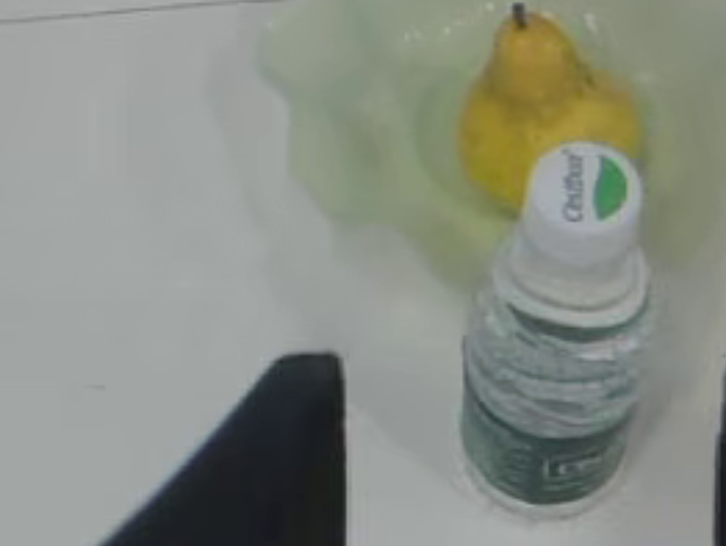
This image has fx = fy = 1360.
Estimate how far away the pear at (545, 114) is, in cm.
54.9
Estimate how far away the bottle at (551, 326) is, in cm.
41.1
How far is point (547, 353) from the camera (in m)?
0.399
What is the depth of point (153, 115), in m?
0.596
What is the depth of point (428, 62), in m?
0.614
